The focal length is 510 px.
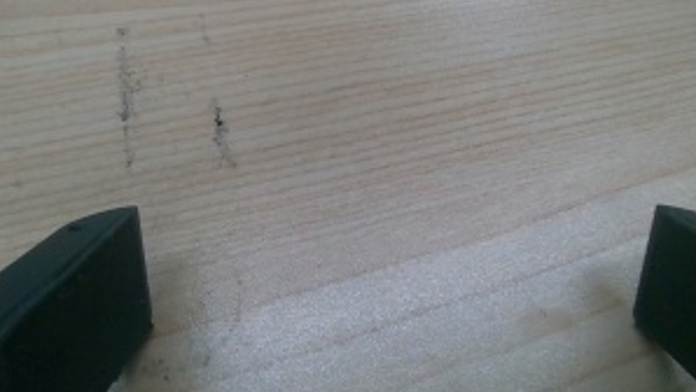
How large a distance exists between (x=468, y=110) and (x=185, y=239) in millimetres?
69

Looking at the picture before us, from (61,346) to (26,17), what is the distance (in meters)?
0.104

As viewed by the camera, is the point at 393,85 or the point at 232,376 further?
the point at 393,85

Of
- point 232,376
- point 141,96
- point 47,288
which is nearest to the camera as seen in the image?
point 47,288

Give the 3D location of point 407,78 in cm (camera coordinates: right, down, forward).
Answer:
(1.4, -2.8, 12.3)

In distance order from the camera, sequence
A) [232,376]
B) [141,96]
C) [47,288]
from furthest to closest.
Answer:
1. [141,96]
2. [232,376]
3. [47,288]

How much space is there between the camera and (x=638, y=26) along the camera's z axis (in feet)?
0.427

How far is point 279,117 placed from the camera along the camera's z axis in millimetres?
118

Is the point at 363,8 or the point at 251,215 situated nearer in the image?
the point at 251,215

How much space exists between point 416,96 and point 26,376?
0.093 metres

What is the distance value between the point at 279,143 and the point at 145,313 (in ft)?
0.149

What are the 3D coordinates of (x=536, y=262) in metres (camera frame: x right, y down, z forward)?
(0.038, 0.013, 0.103)

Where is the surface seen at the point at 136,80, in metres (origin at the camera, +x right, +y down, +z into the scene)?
(-0.051, -0.028, 0.122)

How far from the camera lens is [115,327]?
0.254 feet

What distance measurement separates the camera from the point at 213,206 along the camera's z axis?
108 mm

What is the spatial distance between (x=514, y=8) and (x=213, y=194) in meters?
0.090

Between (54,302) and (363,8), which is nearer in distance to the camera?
(54,302)

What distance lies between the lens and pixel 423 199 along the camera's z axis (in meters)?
0.109

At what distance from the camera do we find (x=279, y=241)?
10.4 cm

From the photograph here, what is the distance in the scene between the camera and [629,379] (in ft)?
0.307

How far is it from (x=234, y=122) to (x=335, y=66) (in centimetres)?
2.8

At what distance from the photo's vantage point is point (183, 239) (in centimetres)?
10.4

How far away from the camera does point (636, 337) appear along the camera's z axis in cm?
9.7
